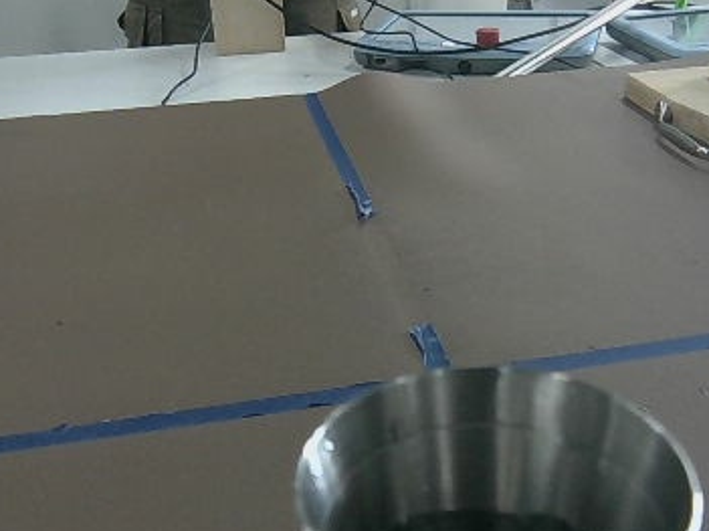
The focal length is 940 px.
How far is the surface at <653, 112> away from the surface at <584, 441>?
approximately 20.1 inches
Roughly how far is the surface at <675, 392> from the surface at <320, 126> in the actual scene?
approximately 14.0 inches
What is the direct line distance between the surface at <95, 281> and the surface at <200, 124>?
approximately 9.2 inches
Is the separation between the surface at <320, 126> and the camera under 10 inches?
no
At what distance from the camera does the surface at <200, 124> appear?
approximately 25.3 inches
